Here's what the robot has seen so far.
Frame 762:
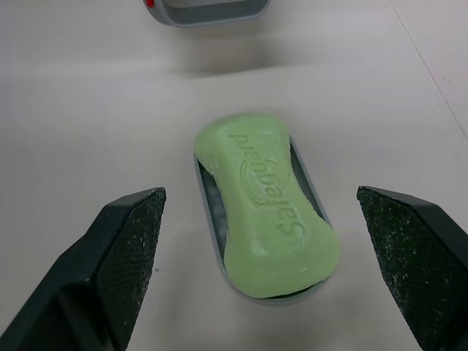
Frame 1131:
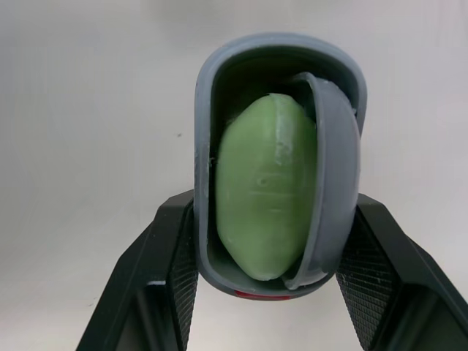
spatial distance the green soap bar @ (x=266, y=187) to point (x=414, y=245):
3.5 centimetres
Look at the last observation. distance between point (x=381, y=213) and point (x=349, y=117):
2.6 centimetres
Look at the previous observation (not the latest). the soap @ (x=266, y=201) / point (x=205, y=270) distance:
4.2 centimetres
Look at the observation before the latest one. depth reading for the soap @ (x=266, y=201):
12.1 centimetres
